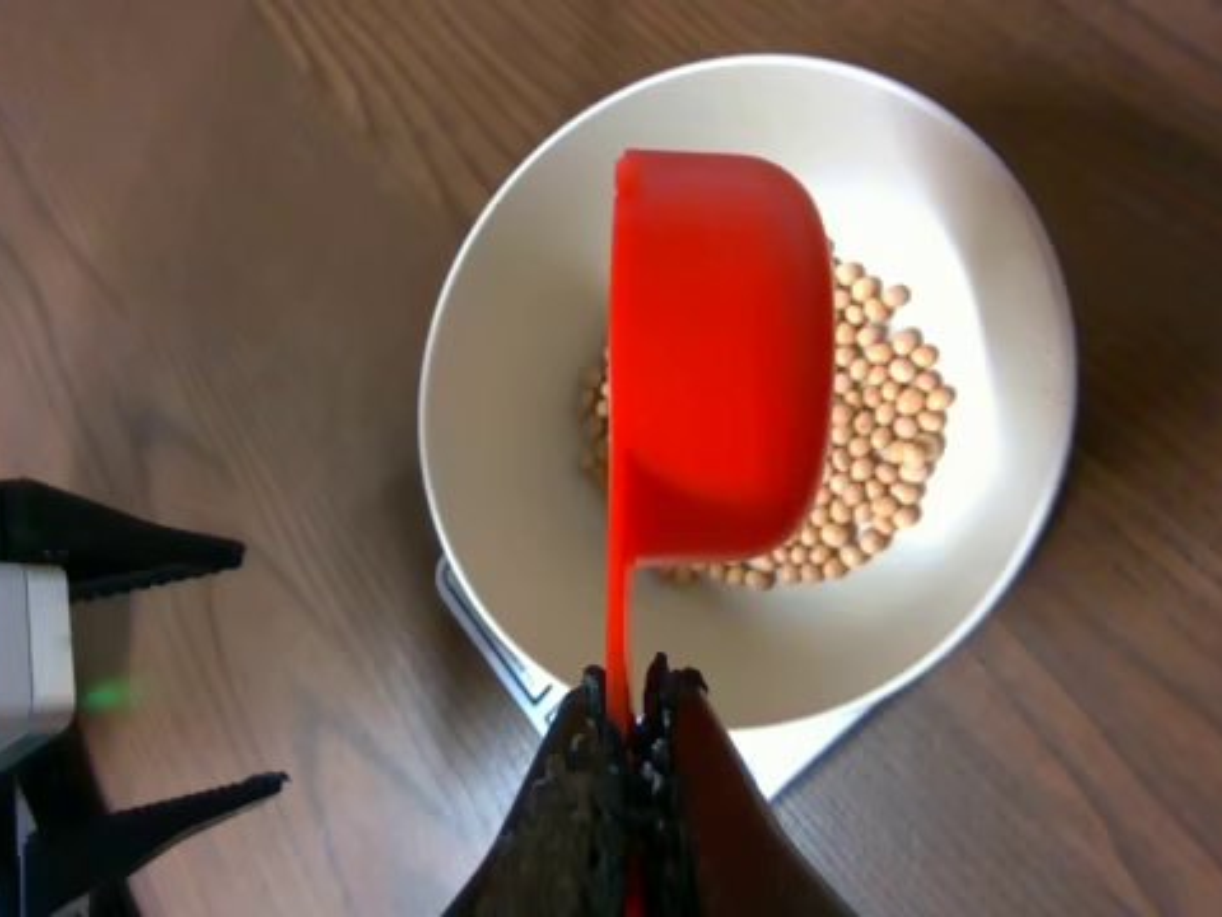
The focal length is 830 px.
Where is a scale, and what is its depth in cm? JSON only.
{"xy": [785, 755], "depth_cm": 26.4}
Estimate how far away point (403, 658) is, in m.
0.364
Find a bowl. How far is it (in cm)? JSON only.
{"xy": [803, 650], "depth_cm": 21.9}
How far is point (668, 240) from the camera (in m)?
0.096
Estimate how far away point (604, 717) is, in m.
0.088
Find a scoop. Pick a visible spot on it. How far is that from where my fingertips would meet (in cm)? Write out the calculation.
Where the fingertips would meet: at (609, 758), depth ≈ 9.5 cm
Scoop: at (724, 266), depth ≈ 9.6 cm
Ahead = object depth − fingertip depth = 9.6 − 9.5 = 0.1 cm
Right of the fingertips ≈ 1.3 cm
Down from the fingertips ≈ -5.7 cm
Distance = √(ahead² + right² + down²) = √(0.1² + 1.3² + (-5.7)²) = 5.8 cm
